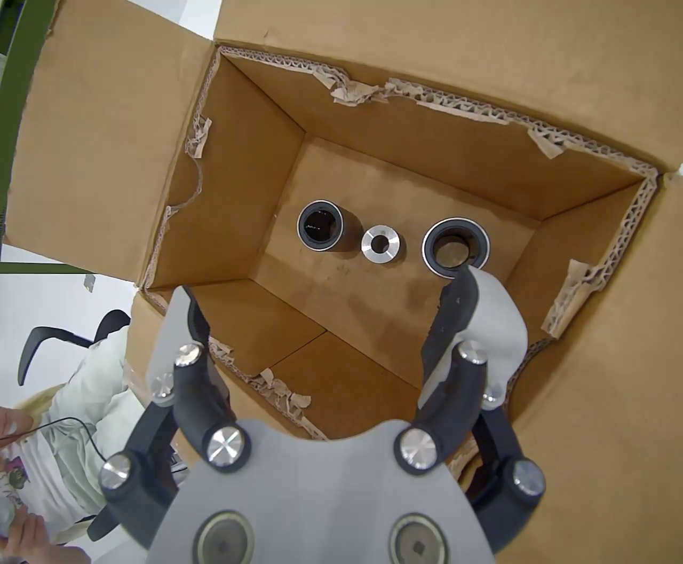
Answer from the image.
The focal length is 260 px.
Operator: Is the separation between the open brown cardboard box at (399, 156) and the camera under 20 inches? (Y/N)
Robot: Y
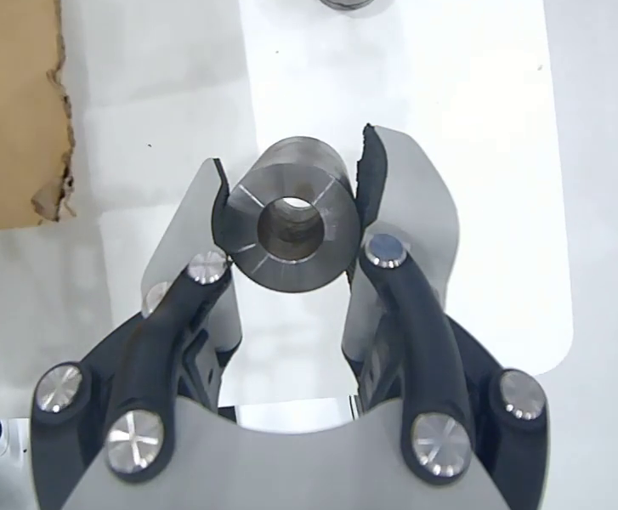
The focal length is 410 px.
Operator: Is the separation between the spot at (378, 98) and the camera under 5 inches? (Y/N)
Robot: N
